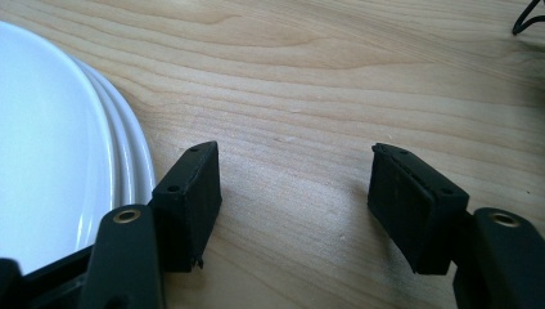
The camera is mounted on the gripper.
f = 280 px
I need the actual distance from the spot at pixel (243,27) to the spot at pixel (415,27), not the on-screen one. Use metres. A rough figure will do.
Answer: The actual distance between the spot at pixel (243,27) and the spot at pixel (415,27) is close to 0.10 m.
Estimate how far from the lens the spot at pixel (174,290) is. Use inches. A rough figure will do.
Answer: The distance between the lens and the spot at pixel (174,290) is 4 in.
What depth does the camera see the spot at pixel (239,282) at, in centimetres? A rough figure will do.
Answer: From the lens, the spot at pixel (239,282) is about 9 cm away.
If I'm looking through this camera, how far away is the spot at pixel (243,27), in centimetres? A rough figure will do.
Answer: From the viewpoint of this photo, the spot at pixel (243,27) is 15 cm away.
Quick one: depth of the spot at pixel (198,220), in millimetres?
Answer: Along the camera's viewing axis, the spot at pixel (198,220) is 72 mm out.
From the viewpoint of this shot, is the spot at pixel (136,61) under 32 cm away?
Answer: yep
